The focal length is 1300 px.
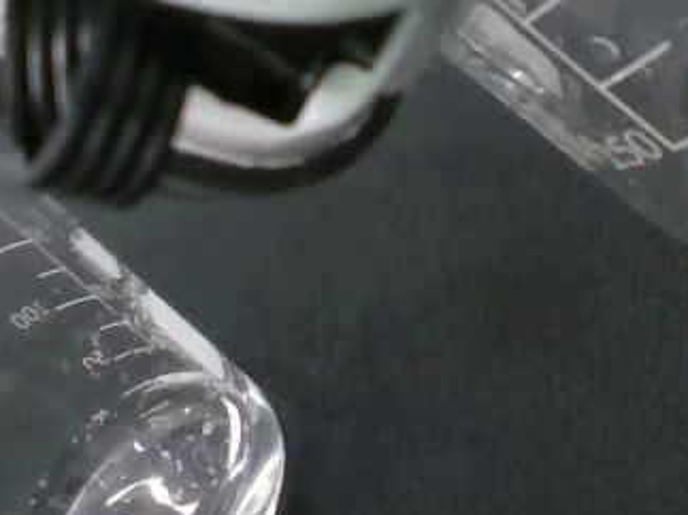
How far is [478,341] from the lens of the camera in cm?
23.4

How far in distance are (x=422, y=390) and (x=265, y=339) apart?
0.162ft

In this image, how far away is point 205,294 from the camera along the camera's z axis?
0.297m

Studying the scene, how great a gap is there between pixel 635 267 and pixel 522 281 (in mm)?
23

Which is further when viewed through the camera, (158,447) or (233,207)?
(233,207)

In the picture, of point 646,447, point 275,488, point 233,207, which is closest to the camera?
point 646,447

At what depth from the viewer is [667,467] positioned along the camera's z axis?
192 mm

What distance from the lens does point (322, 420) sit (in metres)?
0.245

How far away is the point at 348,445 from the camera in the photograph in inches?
9.27

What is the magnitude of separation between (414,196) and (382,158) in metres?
0.020

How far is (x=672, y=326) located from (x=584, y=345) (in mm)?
16

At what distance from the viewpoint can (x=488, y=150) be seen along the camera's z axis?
0.270 metres

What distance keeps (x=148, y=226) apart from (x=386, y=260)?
89mm

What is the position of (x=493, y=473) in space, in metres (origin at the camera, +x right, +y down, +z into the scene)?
(0.024, 0.035, 0.211)

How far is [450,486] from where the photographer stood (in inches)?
8.46

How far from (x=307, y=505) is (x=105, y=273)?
0.054 meters

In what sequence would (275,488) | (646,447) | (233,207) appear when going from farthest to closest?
(233,207) > (275,488) > (646,447)

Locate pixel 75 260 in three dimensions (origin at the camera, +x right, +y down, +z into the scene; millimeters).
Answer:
(-45, 1, 218)

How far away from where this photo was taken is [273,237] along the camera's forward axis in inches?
11.67

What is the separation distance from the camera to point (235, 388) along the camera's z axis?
0.819 feet

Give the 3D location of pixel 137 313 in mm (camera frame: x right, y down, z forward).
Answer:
(-36, 10, 230)

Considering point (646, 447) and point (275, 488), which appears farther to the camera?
point (275, 488)

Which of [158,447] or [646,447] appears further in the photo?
[158,447]
